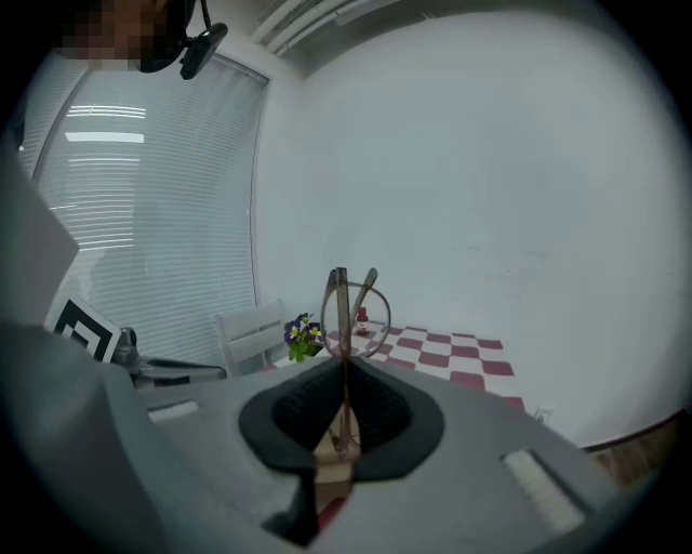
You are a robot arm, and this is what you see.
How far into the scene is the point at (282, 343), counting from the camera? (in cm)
Close to 88.7 centimeters.
